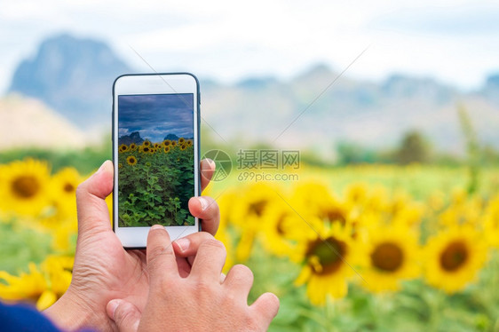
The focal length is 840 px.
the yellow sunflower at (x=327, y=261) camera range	1.77 m
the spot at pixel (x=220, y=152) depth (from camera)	1.50 m
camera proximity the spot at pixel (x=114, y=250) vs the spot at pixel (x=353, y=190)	the spot at pixel (x=114, y=250)
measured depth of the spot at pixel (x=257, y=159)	1.59 m
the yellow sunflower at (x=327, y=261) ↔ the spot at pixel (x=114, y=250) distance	0.50 m
